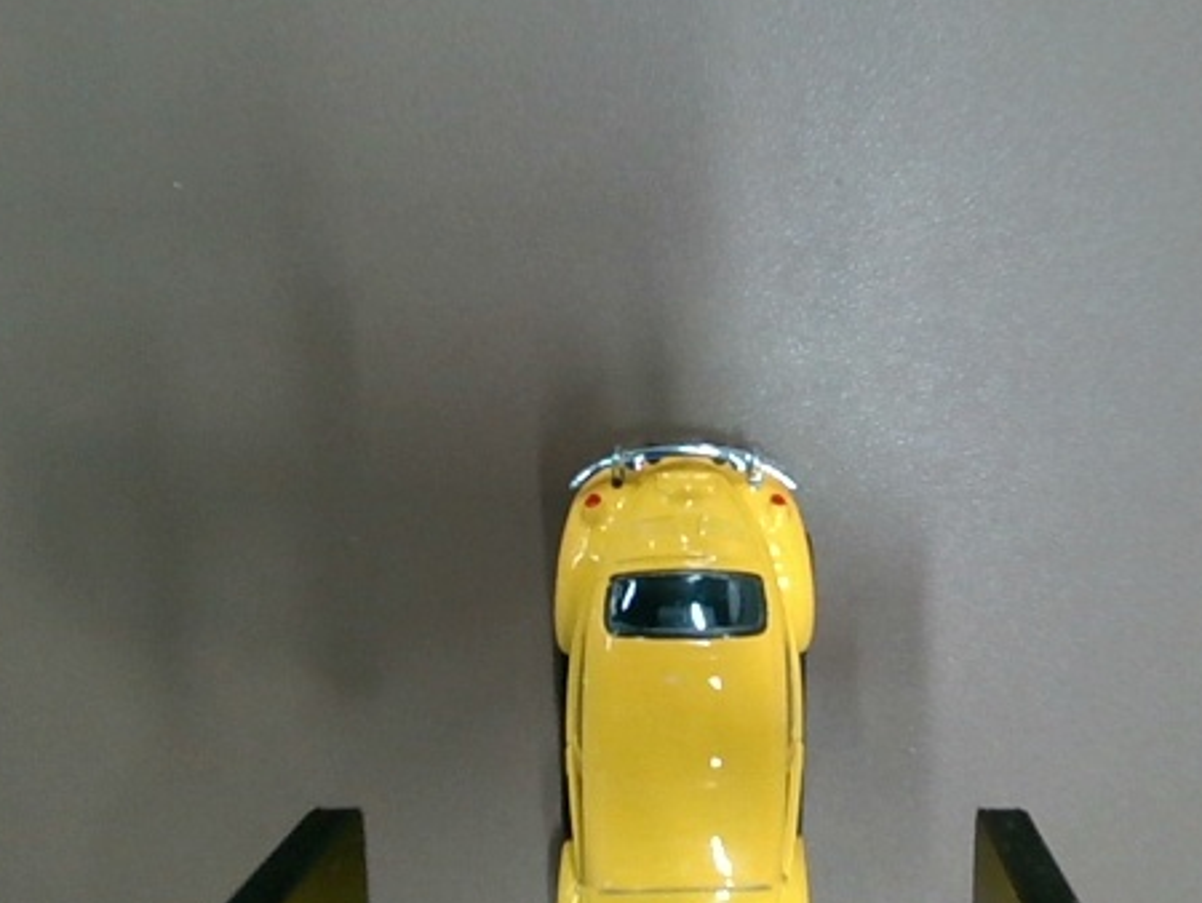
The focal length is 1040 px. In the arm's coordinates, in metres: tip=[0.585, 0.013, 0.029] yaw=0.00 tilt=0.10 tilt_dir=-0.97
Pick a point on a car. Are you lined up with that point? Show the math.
Car: at (679, 749)
Going straight down, the gripper lands at: (672, 826)
Offset right in the image ≈ 0.002 m
Offset up in the image ≈ 0.013 m
Image right, in the arm's axes = (cos(yaw), sin(yaw)) = (cos(0.00), sin(0.00)) = (1.000, 0.000)
Image up, in the arm's axes = (-sin(yaw), cos(yaw)) = (0.000, 1.000)
Move = offset right × image right + offset up × image up = 0.002 × (1.000, 0.000) + 0.013 × (0.000, 1.000) = (0.002, 0.013) m
New position = tip + move = (0.585, 0.013) + (0.002, 0.013) = (0.587, 0.026) m
Distance to move = √(0.002² + 0.013²) = 0.013 m
Lined up (within 0.02 m)? 0.013 < 0.02, so yes
